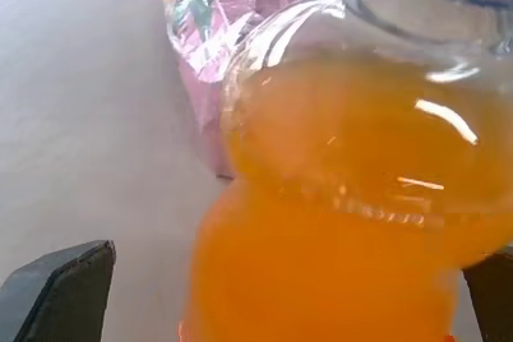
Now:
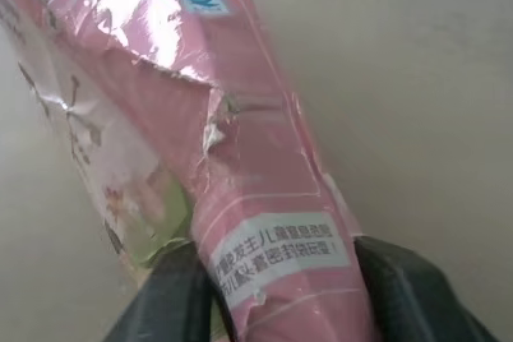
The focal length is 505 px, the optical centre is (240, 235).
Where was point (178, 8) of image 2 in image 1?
out of view
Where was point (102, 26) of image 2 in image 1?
out of view
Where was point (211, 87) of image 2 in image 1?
out of view
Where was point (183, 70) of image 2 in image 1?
out of view
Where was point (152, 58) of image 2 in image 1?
out of view
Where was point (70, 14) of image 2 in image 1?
out of view
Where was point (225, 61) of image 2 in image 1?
out of view
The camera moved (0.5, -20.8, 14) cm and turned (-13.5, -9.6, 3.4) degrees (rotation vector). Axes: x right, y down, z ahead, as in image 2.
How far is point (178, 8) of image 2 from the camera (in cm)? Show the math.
Match in image 1: out of view, so can't triangulate
Estimated depth ≈ 9.4 cm
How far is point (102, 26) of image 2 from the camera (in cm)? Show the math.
Match in image 1: out of view, so can't triangulate
Estimated depth ≈ 10.0 cm
